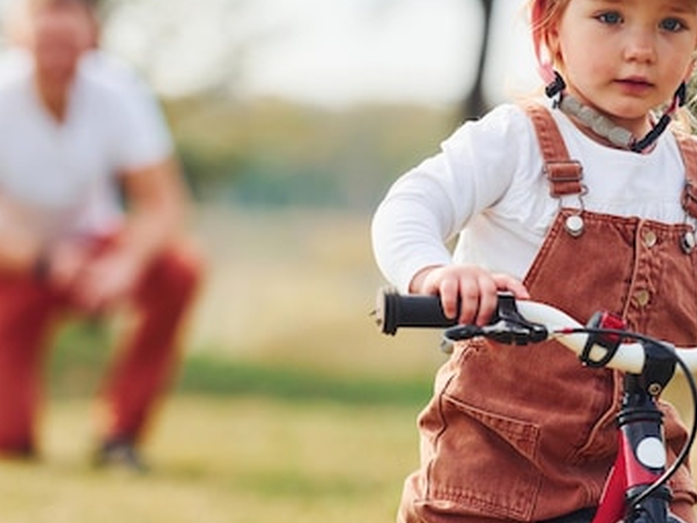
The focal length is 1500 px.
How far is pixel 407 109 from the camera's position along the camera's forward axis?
14405 mm

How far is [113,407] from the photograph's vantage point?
701cm

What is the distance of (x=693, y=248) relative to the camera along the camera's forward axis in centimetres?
254

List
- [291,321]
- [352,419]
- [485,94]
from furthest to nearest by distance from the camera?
[291,321] > [485,94] > [352,419]

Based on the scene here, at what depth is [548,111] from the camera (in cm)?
255

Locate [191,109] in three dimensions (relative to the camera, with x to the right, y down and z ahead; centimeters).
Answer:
(-147, -142, 1404)

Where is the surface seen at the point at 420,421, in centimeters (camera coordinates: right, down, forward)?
(13, 28, 262)

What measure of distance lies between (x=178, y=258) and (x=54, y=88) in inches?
38.7

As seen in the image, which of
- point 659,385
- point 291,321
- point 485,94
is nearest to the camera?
point 659,385

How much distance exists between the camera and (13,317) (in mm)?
7136

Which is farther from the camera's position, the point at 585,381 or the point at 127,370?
the point at 127,370

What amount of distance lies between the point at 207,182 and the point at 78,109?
23.8 feet

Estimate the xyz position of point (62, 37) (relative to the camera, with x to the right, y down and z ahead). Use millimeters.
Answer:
(-1300, -1019, 6871)

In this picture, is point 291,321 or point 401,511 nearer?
point 401,511

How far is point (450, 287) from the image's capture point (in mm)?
2079

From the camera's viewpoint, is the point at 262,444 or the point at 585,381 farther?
the point at 262,444

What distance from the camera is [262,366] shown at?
1232 cm

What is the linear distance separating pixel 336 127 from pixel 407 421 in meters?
7.48

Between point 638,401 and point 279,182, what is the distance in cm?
1336

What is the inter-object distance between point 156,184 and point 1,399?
123 cm

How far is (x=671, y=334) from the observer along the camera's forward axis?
2.49 metres

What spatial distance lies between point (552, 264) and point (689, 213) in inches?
11.4

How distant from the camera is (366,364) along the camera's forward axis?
13.0 metres
